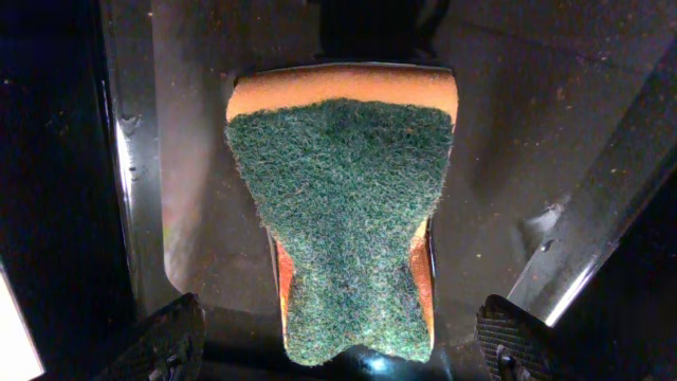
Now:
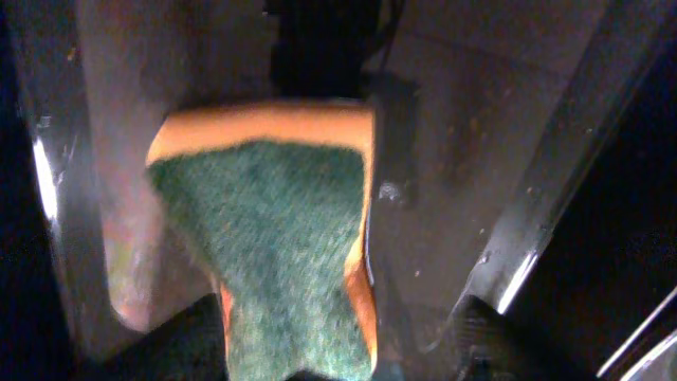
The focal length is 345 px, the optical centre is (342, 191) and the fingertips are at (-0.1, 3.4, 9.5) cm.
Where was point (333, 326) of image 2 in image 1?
[396, 301]
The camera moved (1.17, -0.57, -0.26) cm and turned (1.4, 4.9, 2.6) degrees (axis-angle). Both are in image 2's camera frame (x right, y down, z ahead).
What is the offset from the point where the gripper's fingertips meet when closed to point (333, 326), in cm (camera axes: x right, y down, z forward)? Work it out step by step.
In image 1: (396, 301)
Lens distortion: small
Without the rotation = (396, 301) rotated by (-1.4, -4.9, -2.6) degrees = (372, 307)
Disparity in x = 372 − 333 = 39 px
Pixels from centre = 372 − 342 = 30 px
Depth = (focal length × move right − pixels from centre × move ahead) ÷ disparity = (345 × 1.17 − 30 × (-0.26)) ÷ 39 = (403.65 − (-7.8)) ÷ 39 = 411.45 ÷ 39 = 10.5 cm
Right of the camera = (x − centre x) × depth ÷ focal length = (333 − 342) × 10.5 ÷ 345 = -0.3 cm
Down from the camera = (y − centre y) × depth ÷ focal length = (326 − 191) × 10.5 ÷ 345 = 4.1 cm
Offset = (right, down, depth) − fingertips = (-0.3, 4.1, 10.5) − (-0.1, 3.4, 9.5) = (-0.2, 0.7, 1.0) cm
Is that point where the fingertips would close? maybe
